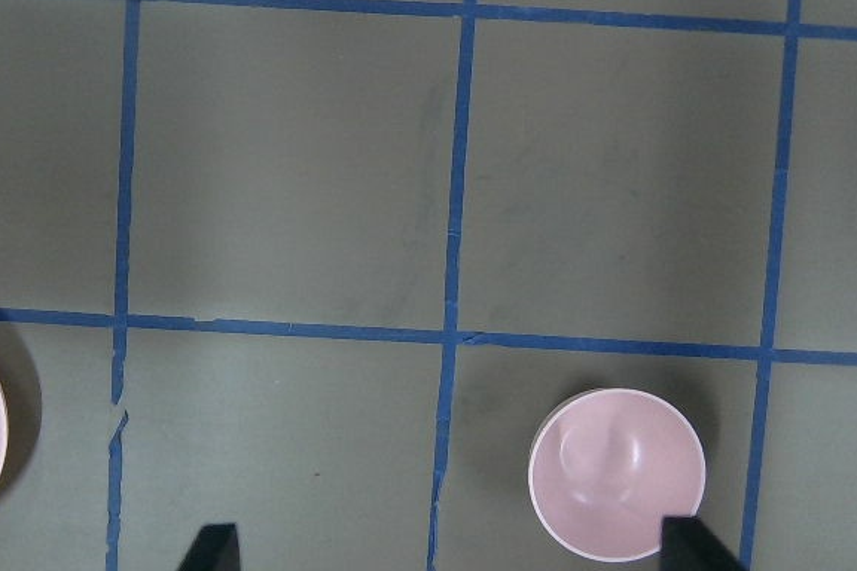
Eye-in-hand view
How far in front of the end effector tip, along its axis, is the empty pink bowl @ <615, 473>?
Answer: roughly 34.8 centimeters
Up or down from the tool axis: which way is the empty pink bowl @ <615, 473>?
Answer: down
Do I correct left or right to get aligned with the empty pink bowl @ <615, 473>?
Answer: right
